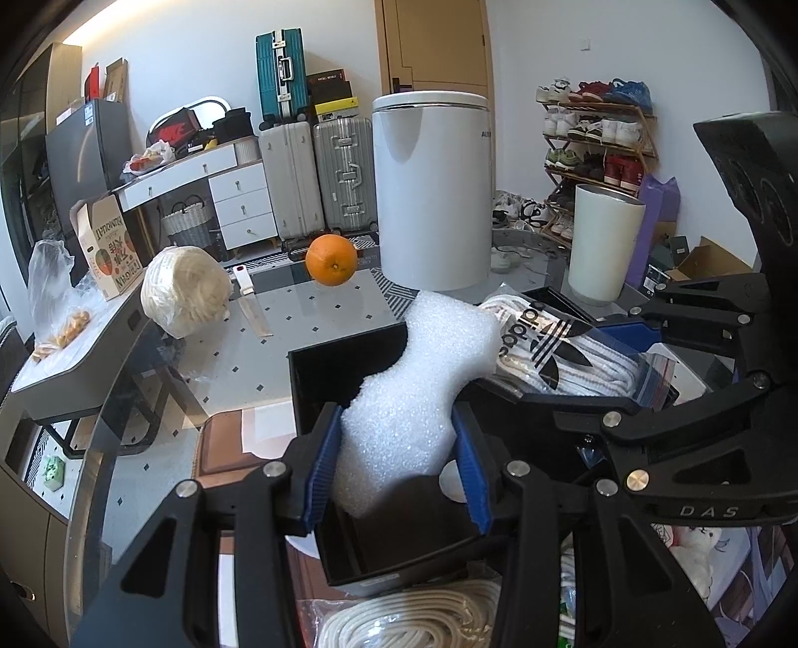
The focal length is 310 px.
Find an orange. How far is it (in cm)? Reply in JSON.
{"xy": [331, 260], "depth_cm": 33.8}
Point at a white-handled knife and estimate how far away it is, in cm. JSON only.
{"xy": [252, 304], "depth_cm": 35.3}
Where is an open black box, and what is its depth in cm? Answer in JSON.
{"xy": [344, 368], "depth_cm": 16.3}
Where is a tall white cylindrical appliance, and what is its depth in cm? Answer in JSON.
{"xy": [432, 189], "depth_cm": 28.6}
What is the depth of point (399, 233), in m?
0.331
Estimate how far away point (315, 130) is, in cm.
141.0
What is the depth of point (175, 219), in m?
1.437
